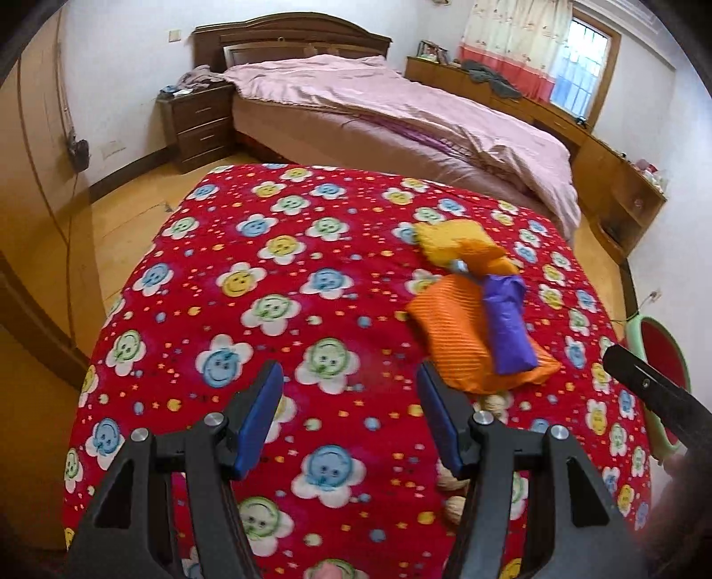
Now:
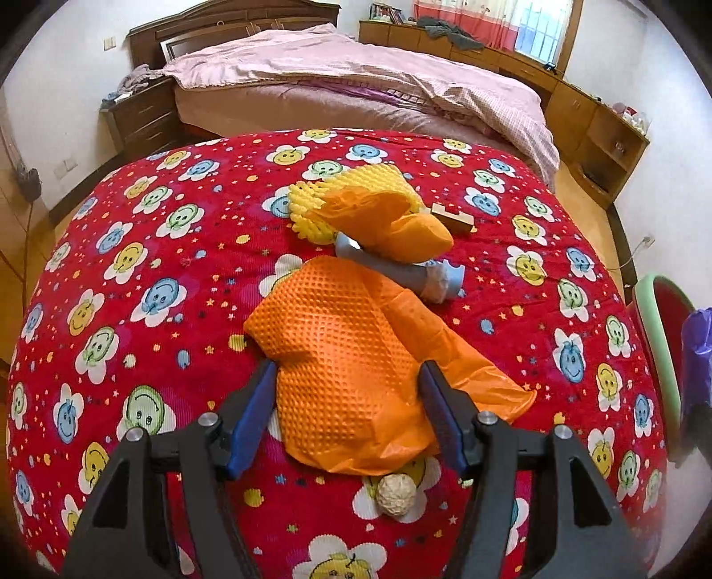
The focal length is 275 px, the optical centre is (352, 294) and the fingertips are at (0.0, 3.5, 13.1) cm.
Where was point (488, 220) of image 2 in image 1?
[529, 266]
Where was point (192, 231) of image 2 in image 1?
[343, 239]
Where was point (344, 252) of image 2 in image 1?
[461, 274]
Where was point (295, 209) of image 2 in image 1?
[426, 241]
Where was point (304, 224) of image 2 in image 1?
[432, 252]
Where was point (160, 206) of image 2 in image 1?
[302, 212]
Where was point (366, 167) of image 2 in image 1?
[459, 220]
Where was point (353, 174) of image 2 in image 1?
[455, 224]
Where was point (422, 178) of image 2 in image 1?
[488, 231]
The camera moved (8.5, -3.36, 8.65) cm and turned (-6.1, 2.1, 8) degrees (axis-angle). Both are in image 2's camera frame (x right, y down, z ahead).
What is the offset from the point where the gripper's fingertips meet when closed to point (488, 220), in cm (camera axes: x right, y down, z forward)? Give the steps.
In image 1: (529, 266)
Lens distortion: too large to triangulate
Depth ≈ 19.3 cm
Right of the camera ≈ 10.8 cm
Down from the camera ≈ -5.9 cm
From the fingertips = (right, down, depth) − fingertips = (10.8, -5.9, 19.3) − (0.0, 3.5, 13.1) = (10.8, -9.4, 6.2) cm
Between the fingers? no
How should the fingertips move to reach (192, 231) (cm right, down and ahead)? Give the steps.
In image 1: (343, 239)
Lens distortion: too large to triangulate
Depth ≈ 16.6 cm
Right of the camera ≈ -11.3 cm
Down from the camera ≈ -4.5 cm
From the fingertips = (right, down, depth) − fingertips = (-11.3, -4.5, 16.6) − (0.0, 3.5, 13.1) = (-11.3, -8.0, 3.5) cm
Between the fingers? no
